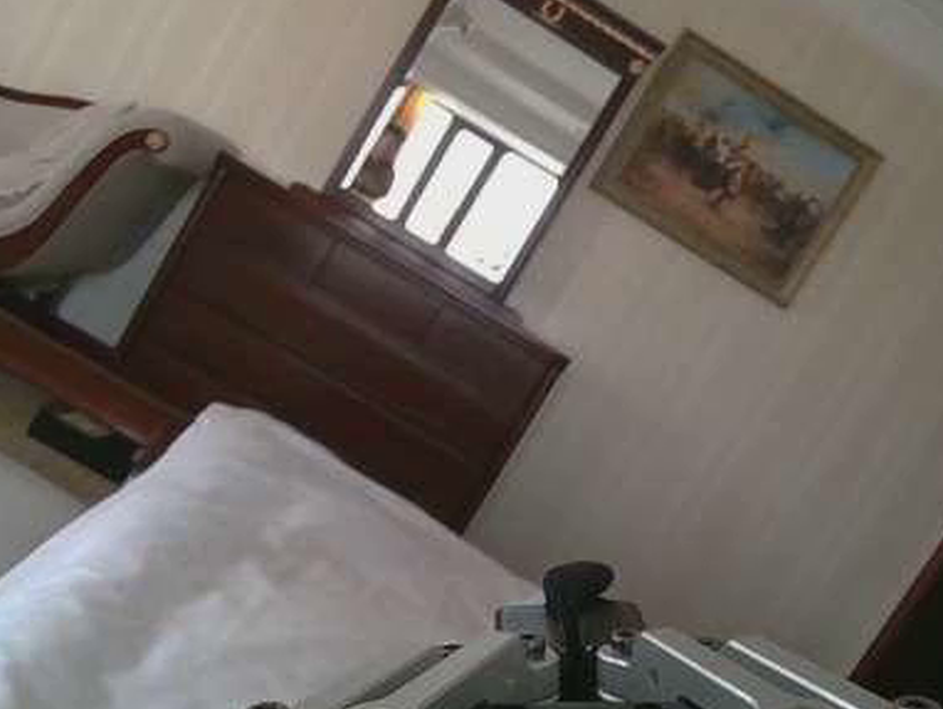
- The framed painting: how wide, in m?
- 0.80 m wide.
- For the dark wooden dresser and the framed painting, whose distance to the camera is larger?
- Looks like the framed painting.
